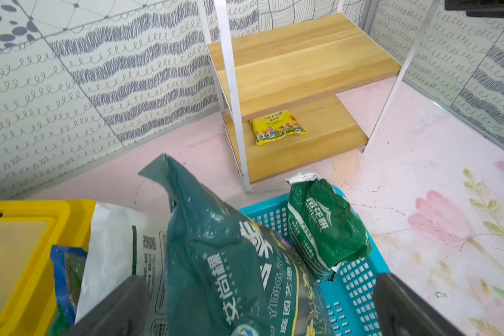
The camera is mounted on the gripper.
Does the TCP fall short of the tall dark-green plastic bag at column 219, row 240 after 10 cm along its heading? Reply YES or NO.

NO

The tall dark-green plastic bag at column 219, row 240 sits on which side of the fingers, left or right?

left

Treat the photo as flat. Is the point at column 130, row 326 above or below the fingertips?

below

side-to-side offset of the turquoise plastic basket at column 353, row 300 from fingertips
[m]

0.146 right

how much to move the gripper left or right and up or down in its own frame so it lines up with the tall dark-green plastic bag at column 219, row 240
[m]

0.028 left, then 0.034 down

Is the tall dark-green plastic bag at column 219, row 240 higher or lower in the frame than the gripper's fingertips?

higher

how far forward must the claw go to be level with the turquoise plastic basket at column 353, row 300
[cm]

17.9

